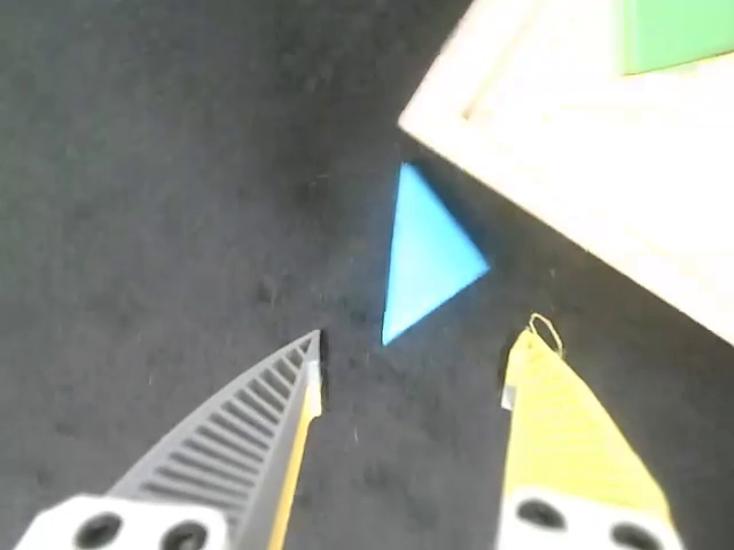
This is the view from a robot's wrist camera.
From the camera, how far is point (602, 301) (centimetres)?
Maybe 14.3 centimetres.

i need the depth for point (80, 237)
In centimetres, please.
14.7 centimetres or so.

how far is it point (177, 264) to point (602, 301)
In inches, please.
Close to 4.7 inches.

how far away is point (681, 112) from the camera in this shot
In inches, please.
I'd say 4.8 inches.

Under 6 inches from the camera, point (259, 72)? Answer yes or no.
Yes.

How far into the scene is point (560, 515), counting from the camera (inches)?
The camera is 2.8 inches from point (560, 515).

